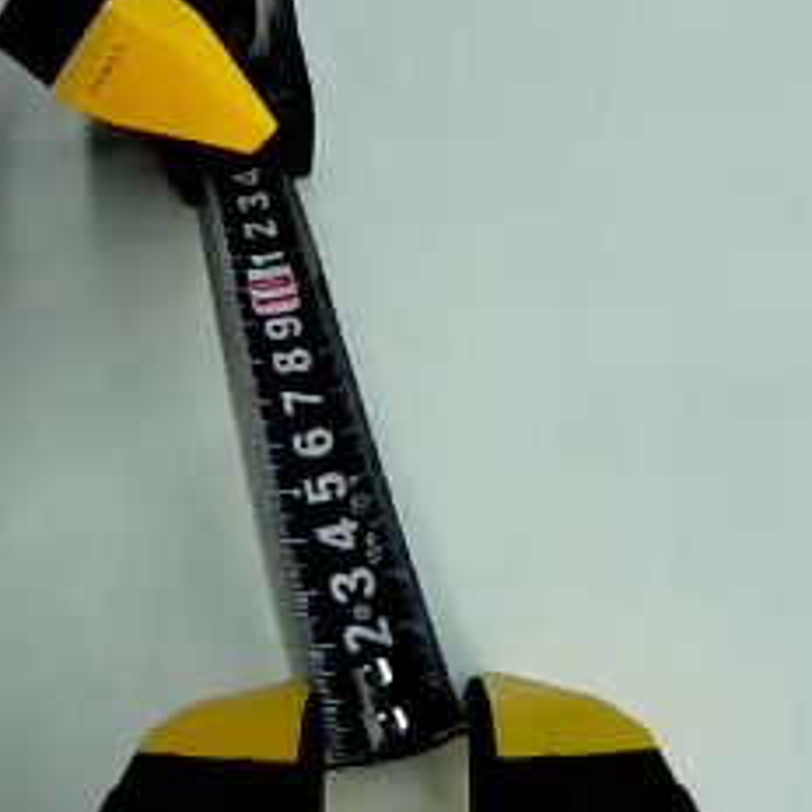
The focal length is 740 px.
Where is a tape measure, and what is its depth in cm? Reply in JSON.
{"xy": [365, 642], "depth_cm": 11.5}
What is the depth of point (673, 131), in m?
0.203
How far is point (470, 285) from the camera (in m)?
0.174
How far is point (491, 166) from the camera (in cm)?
19.6
